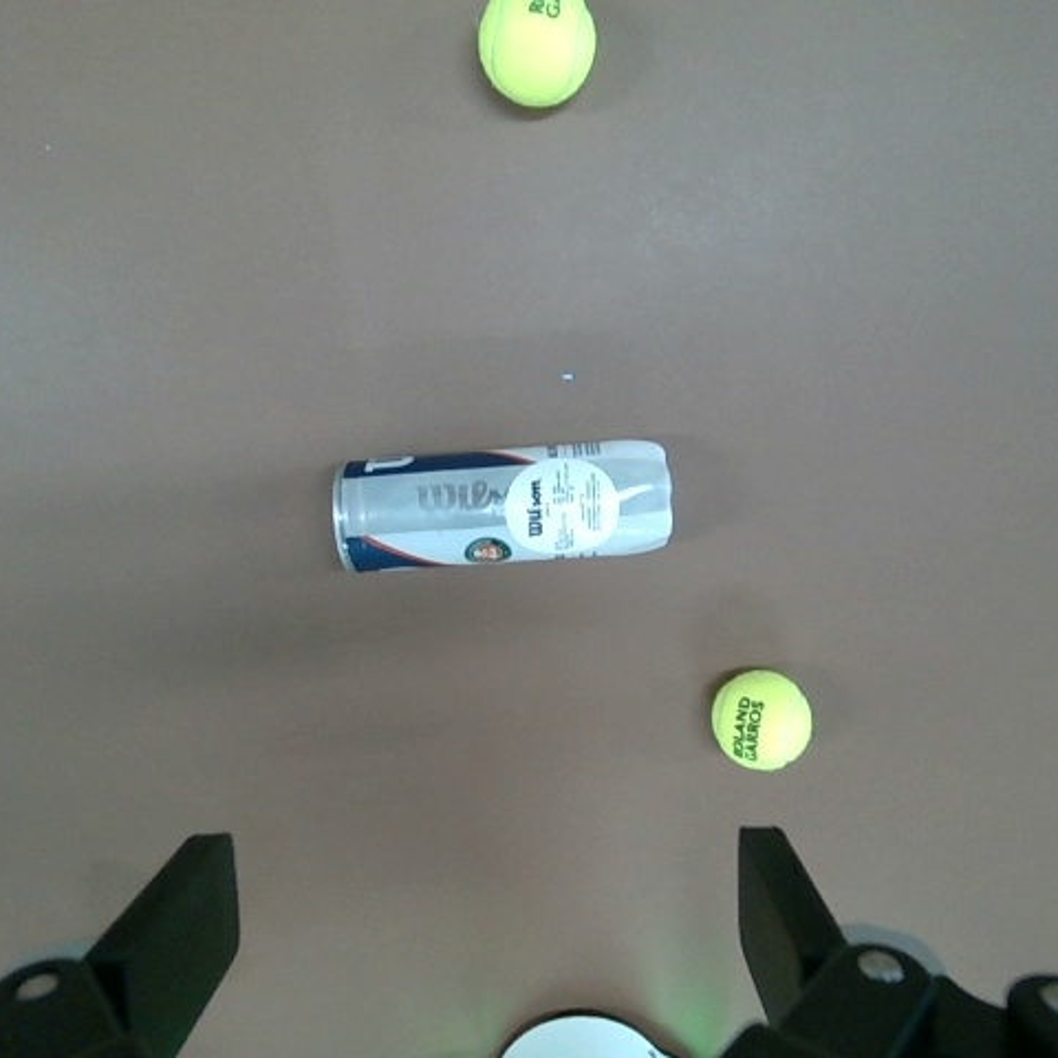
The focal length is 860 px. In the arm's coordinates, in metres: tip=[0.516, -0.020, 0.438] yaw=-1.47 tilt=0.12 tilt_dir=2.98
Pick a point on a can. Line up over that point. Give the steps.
Can: at (591, 497)
Going straight down, the gripper lands at: (540, 490)
Gap right in the image ≈ 0.033 m
Gap up in the image ≈ -0.004 m
Image right, in the arm's axes = (cos(yaw), sin(yaw)) = (cos(-1.47), sin(-1.47)) = (0.101, -0.995)
Image up, in the arm's axes = (-sin(yaw), cos(yaw)) = (0.995, 0.101)
Move = gap right × image right + gap up × image up = 0.033 × (0.101, -0.995) + (-0.004) × (0.995, 0.101) = (-0.001, -0.033) m
Target = tip + move = (0.516, -0.020) + (-0.001, -0.033) = (0.515, -0.053) m
Distance to move = √((-0.001)² + (-0.033)²) = 0.033 m
Lined up to begin with (within 0.02 m)? 0.033 ≥ 0.02, so no
